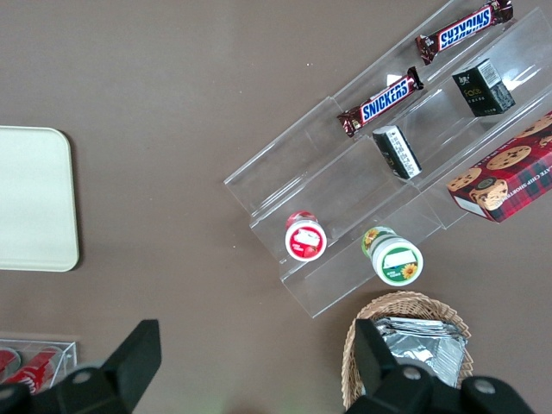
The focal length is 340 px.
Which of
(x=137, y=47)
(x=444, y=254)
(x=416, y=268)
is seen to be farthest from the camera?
(x=444, y=254)

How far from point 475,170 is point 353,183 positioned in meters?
0.215

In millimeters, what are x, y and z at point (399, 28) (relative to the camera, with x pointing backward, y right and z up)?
(-543, 187, 278)

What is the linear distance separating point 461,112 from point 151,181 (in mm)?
532

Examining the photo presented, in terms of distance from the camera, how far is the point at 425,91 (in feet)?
1.761

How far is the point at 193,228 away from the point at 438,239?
0.433 m

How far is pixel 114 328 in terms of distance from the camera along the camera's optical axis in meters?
0.643

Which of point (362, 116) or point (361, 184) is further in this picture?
point (361, 184)

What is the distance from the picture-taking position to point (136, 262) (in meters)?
0.615

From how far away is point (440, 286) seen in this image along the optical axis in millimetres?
623

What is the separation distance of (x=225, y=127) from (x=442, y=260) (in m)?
0.447

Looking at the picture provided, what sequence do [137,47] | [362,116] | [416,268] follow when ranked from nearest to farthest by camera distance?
[416,268] → [362,116] → [137,47]

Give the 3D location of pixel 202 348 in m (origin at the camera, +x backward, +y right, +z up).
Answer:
(-0.647, -0.149, -0.271)

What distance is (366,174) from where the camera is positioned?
58.9 cm

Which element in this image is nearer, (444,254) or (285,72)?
(285,72)

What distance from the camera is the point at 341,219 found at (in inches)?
23.50

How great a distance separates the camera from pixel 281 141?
57.2 centimetres

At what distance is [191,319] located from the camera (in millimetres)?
636

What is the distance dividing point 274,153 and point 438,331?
40.1 centimetres

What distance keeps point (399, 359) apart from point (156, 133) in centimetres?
56.4

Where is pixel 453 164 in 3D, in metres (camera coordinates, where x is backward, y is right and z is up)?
(-0.474, 0.237, 0.055)

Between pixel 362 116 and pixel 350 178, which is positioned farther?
pixel 350 178

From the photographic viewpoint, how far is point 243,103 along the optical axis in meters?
0.561
